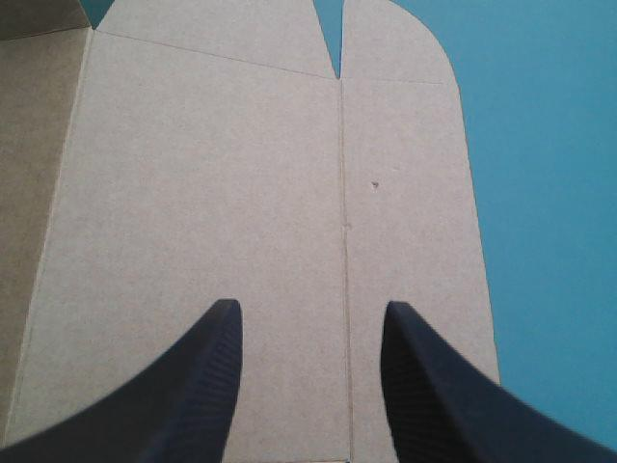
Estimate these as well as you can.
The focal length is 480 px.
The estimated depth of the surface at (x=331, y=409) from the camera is 12 in.
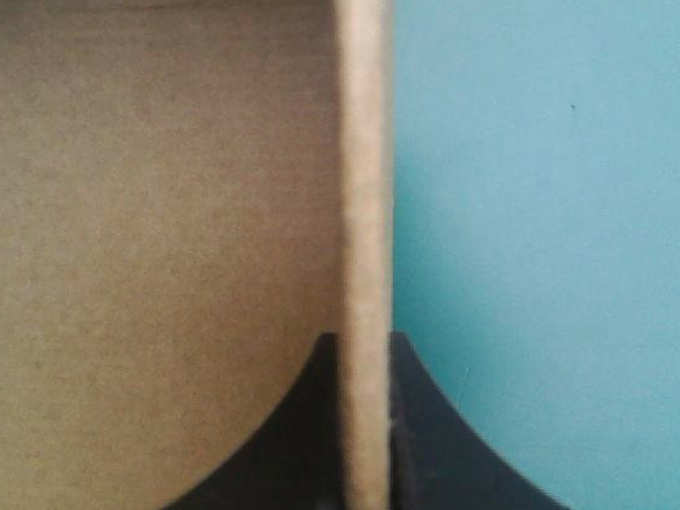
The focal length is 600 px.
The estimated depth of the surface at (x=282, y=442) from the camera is 3 in.
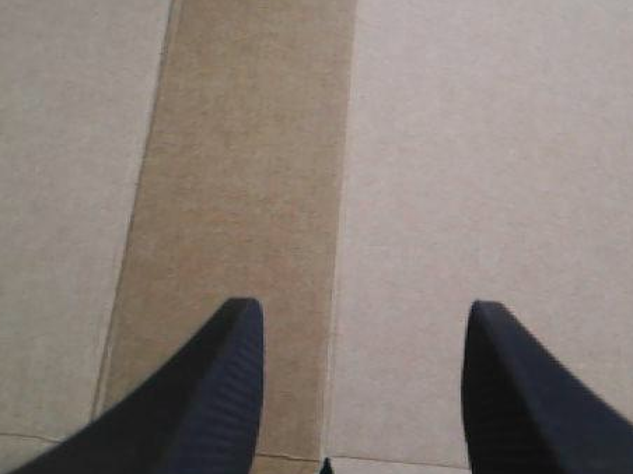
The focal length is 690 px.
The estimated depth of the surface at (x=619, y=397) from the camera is 13 in.
